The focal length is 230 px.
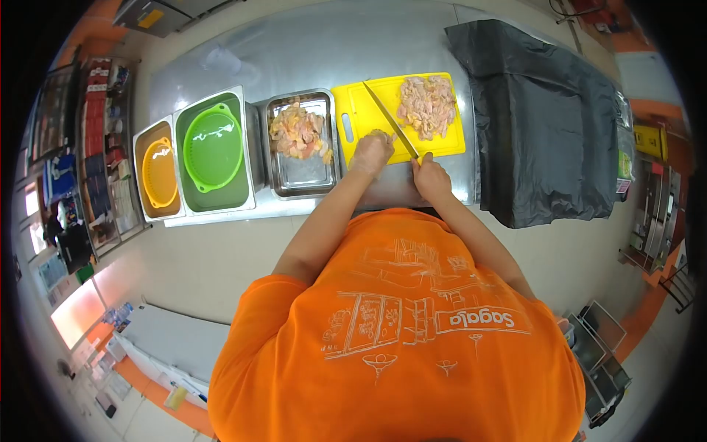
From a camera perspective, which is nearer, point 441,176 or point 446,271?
point 446,271

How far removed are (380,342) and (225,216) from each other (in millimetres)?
683

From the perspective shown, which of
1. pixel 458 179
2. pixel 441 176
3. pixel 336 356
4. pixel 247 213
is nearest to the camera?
pixel 336 356

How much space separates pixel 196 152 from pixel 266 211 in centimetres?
29.7

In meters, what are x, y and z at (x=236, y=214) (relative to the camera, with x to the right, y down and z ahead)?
(-0.408, -0.034, 0.687)

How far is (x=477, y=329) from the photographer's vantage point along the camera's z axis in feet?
0.601

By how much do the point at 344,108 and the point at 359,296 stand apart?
515 mm

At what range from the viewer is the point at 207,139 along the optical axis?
1.650 feet

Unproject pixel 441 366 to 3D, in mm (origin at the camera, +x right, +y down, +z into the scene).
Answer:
(75, 126, 162)

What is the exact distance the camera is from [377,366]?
0.570 ft

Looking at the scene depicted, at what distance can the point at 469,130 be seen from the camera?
57.2cm

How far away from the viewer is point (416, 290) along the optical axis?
0.259 meters

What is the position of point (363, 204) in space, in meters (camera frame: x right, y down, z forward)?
(0.016, -0.057, 0.647)

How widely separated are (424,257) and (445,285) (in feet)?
0.217

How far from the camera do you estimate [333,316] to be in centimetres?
21.8

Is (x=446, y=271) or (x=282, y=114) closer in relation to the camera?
(x=446, y=271)

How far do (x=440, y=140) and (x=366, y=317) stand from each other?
53.4cm

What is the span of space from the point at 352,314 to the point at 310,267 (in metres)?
0.206

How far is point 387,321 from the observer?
0.689 feet

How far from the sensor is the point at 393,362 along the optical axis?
0.174m

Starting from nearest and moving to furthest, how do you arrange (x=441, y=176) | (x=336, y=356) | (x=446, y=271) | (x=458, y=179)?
(x=336, y=356), (x=446, y=271), (x=441, y=176), (x=458, y=179)

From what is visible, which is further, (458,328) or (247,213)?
(247,213)

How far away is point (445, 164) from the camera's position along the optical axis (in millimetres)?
605
